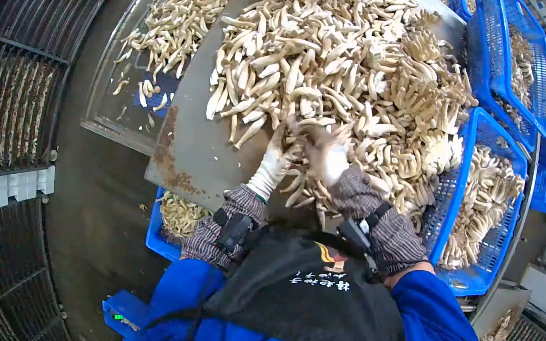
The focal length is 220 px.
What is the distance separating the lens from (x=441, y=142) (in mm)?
453

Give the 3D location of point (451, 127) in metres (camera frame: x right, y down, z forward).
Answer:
(0.480, -0.123, 0.438)

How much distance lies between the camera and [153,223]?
3.679 ft

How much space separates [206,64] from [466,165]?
783 millimetres

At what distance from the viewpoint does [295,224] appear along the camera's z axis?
58.7cm

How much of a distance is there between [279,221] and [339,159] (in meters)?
0.251

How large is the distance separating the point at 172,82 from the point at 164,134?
278mm

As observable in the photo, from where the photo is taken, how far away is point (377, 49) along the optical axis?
1.589 feet

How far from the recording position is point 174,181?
1.944 feet

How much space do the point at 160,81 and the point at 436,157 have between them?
96.3cm

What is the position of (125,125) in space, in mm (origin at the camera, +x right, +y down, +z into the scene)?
(-679, -209, 823)

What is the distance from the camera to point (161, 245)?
1203mm

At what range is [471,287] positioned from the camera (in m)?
0.439

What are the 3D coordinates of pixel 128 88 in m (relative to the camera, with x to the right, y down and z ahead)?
(-0.680, -0.382, 0.801)

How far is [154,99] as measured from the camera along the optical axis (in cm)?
80.2

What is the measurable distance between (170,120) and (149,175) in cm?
17.6

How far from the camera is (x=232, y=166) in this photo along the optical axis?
593mm
